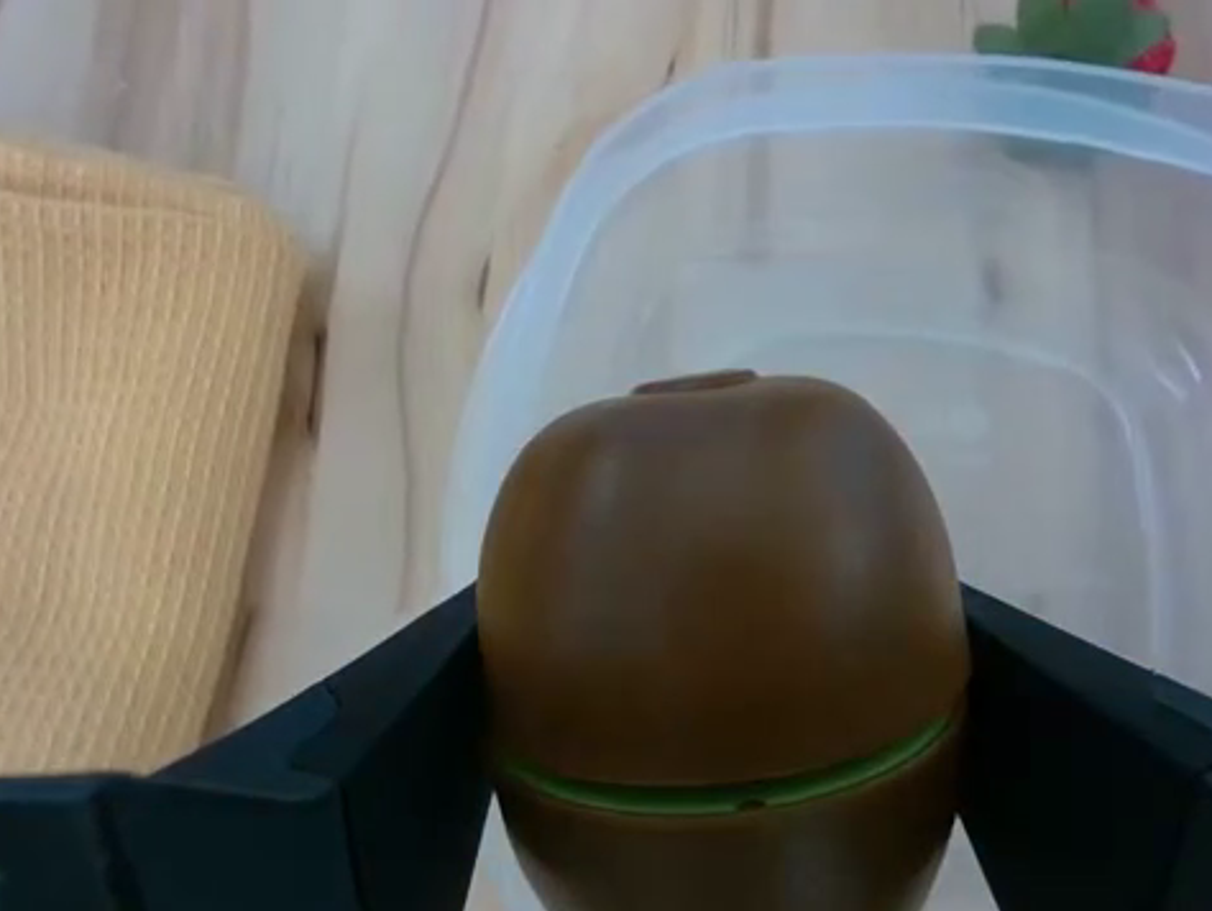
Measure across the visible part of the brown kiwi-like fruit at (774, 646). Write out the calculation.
Physical size ~ 4.8 cm
Endpoints: (481, 646), (967, 646)
Size in pixels = 967 - 481 = 486 px
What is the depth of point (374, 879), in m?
0.065
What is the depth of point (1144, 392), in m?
0.183
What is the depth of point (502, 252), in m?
0.193
